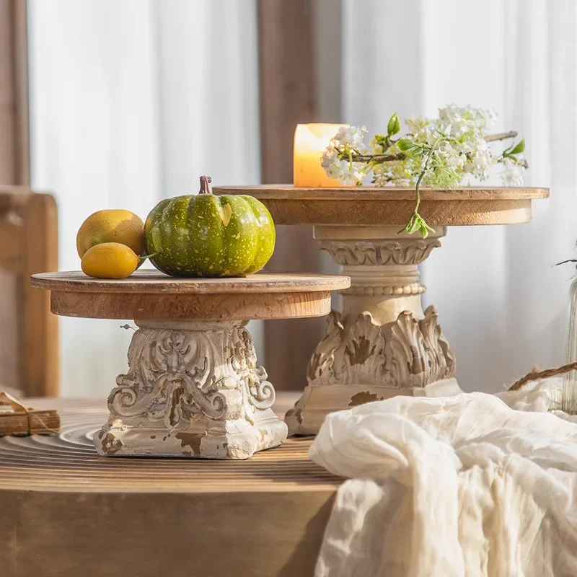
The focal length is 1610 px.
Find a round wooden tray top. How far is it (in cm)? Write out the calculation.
Position in the image: (391, 205)
Edge pixels: (213, 190), (547, 196)
Size in pixels = sqrt((547 - 213)^2 + (196 - 190)^2) = 334 px
Physical size ≈ 32.9 cm
Depth = focal length * physical size / size in pixels = 1610 * 32.9 / 334 = 158.6 cm
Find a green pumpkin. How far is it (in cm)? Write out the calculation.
Position in the image: (209, 234)
Edge pixels: (144, 234), (275, 234)
Size in pixels = 275 - 144 = 131 px
Physical size ≈ 11.9 cm
Depth = focal length * physical size / size in pixels = 1610 * 11.9 / 131 = 146.3 cm
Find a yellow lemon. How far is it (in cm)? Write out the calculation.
Position in the image: (111, 231)
Edge pixels: (76, 234), (143, 228)
Size in pixels = sqrt((143 - 76)^2 + (234 - 228)^2) = 67 px
Physical size ≈ 6.3 cm
Depth = focal length * physical size / size in pixels = 1610 * 6.3 / 67 = 151.4 cm
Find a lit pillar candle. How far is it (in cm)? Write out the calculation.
Position in the image: (312, 154)
Edge pixels: (310, 187), (315, 122)
Size in pixels = sqrt((315 - 310)^2 + (187 - 122)^2) = 65 px
Physical size ≈ 6.7 cm
Depth = focal length * physical size / size in pixels = 1610 * 6.7 / 65 = 166.0 cm
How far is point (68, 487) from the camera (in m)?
1.40
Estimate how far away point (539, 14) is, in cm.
204.0
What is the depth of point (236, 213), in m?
1.45
